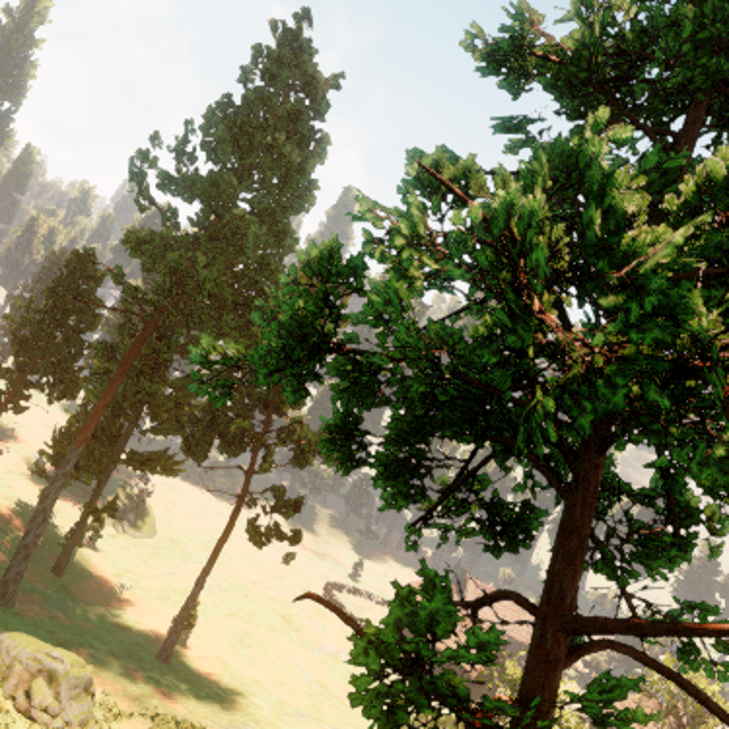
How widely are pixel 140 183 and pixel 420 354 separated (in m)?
34.6

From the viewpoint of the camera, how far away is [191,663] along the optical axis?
4579 centimetres

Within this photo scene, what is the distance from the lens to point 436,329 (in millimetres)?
8013

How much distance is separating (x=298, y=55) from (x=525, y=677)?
4137cm

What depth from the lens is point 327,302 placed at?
24.6 feet

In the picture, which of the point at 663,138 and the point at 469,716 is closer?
the point at 469,716

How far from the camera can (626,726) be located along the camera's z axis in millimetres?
5619

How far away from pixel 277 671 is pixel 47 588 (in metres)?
20.7

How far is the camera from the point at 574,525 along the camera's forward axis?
25.4ft

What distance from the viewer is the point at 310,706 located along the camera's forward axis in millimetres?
49704

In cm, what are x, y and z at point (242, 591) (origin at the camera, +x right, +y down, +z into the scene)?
(-1409, 2521, 6942)

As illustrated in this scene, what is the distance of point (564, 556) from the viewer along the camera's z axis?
7.65 meters

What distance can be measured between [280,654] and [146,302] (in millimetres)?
39042

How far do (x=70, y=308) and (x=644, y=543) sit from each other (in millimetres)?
49316

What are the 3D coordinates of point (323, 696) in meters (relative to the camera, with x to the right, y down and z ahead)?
(-3.83, 27.71, 53.47)

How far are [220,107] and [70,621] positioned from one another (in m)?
36.0

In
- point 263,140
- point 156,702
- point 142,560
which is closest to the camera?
point 156,702

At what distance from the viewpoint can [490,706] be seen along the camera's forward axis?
5.39m

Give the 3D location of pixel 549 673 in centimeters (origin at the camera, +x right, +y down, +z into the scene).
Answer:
(194, 335, 730)

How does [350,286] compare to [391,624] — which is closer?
[391,624]

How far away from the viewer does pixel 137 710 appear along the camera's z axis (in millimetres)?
32506

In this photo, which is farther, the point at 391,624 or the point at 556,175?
the point at 556,175

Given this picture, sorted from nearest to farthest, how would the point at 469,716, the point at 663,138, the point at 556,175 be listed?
1. the point at 469,716
2. the point at 556,175
3. the point at 663,138
